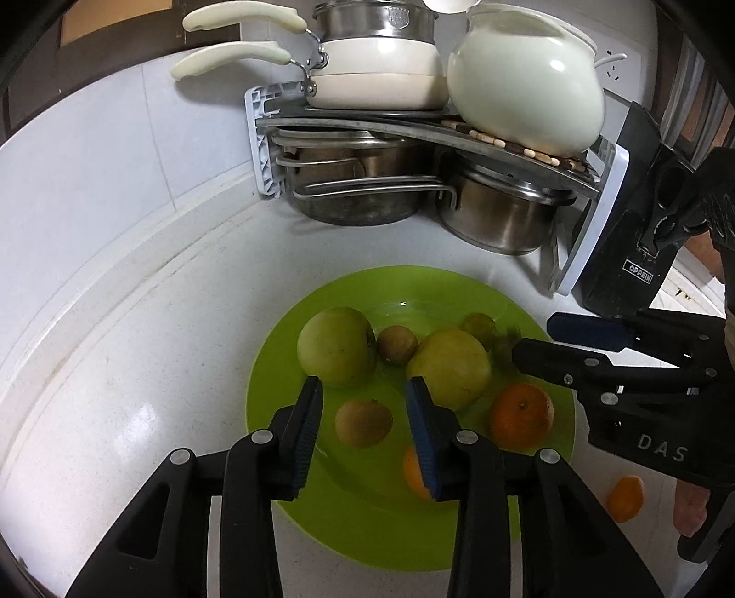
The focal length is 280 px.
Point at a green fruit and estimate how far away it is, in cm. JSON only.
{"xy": [335, 345], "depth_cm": 15.3}
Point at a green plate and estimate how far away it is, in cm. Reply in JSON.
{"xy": [356, 503], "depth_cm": 12.5}
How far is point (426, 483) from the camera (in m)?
0.074
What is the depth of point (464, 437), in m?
0.076
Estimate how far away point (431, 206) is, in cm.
36.0
